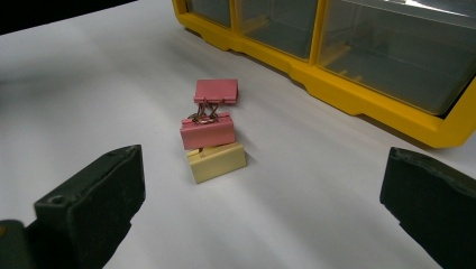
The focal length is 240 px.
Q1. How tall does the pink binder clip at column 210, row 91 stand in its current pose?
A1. ~20 mm

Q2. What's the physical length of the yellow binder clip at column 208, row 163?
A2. ~41 mm

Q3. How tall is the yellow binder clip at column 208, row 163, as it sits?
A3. ~20 mm

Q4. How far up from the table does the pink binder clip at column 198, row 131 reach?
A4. ~29 mm

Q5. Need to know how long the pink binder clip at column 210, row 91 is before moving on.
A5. ~42 mm

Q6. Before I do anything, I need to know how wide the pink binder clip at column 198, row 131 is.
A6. ~25 mm

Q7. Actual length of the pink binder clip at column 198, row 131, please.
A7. ~40 mm

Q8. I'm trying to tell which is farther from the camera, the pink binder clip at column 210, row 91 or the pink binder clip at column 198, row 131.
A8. the pink binder clip at column 210, row 91

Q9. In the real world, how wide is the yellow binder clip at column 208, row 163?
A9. ~22 mm

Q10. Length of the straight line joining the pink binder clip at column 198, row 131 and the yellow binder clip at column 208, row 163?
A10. ~26 mm

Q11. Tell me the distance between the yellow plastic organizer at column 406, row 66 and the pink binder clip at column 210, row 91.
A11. ~165 mm

